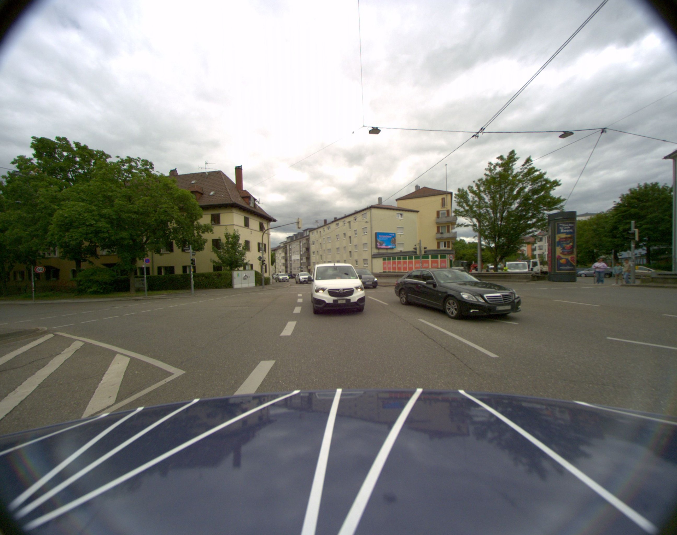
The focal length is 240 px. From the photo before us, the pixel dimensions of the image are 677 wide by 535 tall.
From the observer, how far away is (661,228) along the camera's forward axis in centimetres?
3217

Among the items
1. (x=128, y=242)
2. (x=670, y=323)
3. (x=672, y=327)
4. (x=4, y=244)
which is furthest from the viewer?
(x=4, y=244)

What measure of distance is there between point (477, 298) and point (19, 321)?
1887 cm

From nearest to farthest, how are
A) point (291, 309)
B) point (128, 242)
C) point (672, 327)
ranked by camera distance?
point (672, 327)
point (291, 309)
point (128, 242)

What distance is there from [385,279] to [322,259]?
31.4 metres

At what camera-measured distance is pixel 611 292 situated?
36.7 feet

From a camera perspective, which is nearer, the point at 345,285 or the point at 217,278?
the point at 345,285

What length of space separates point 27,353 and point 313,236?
205 feet

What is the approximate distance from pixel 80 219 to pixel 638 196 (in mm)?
63829

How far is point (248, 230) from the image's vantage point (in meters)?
29.7

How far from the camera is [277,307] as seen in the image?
36.0 feet

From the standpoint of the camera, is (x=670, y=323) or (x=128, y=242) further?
(x=128, y=242)

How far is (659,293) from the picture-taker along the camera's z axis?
34.3 feet

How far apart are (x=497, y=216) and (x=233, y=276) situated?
970 inches

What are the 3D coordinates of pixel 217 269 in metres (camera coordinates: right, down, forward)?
(-13.99, -0.01, 27.19)

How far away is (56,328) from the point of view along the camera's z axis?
28.3ft

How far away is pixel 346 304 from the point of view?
7.47 m

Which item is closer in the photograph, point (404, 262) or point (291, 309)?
point (291, 309)

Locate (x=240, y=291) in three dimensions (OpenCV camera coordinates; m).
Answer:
(-8.87, 1.88, 21.20)

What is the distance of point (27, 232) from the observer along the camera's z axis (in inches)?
793

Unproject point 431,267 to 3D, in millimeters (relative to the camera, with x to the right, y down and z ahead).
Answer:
(12085, -408, 31387)

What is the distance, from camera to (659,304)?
8.20 metres

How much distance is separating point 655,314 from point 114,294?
3417 cm
